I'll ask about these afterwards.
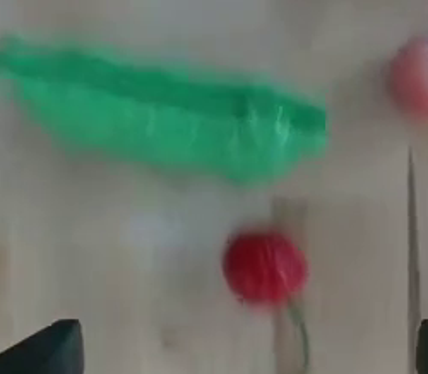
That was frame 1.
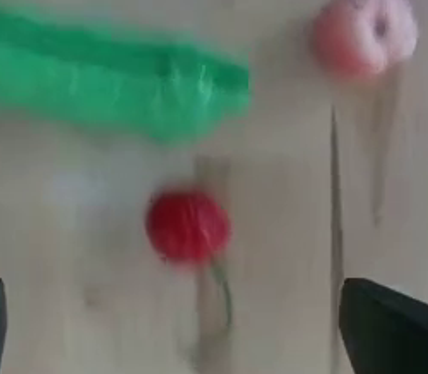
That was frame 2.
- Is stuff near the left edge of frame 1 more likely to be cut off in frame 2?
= yes
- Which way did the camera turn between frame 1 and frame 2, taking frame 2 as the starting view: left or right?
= left
